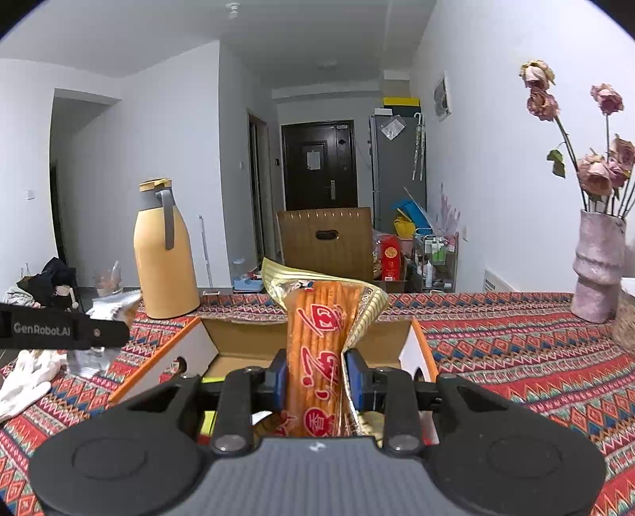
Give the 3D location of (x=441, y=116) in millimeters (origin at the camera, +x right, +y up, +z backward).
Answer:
(986, 1363, -1938)

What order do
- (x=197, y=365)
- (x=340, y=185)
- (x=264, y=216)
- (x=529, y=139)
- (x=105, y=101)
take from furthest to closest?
(x=340, y=185), (x=264, y=216), (x=105, y=101), (x=529, y=139), (x=197, y=365)

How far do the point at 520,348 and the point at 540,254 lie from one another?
0.720 meters

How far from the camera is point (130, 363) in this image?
424 millimetres

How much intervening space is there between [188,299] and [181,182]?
2.522 m

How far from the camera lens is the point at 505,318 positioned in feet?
1.691

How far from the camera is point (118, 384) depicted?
1.201 ft

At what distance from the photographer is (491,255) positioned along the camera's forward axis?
1.355m

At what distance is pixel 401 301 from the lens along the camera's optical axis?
2.092 ft

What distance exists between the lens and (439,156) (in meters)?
2.209

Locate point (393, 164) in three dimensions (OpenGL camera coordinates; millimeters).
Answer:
(760, 1249, -2773)

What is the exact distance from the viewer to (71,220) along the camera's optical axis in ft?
9.488

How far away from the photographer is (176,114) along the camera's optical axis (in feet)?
7.858

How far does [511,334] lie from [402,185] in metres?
2.680

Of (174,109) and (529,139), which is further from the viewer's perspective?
(174,109)

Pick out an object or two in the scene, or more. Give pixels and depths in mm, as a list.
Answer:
- grey fridge [397, 171]: 2790 mm
- dark door [320, 165]: 4572 mm
- brown cardboard box [326, 242]: 1201 mm
- table [516, 337]: 435 mm

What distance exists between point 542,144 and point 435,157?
1.693 metres

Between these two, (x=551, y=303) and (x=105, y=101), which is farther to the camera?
(x=105, y=101)
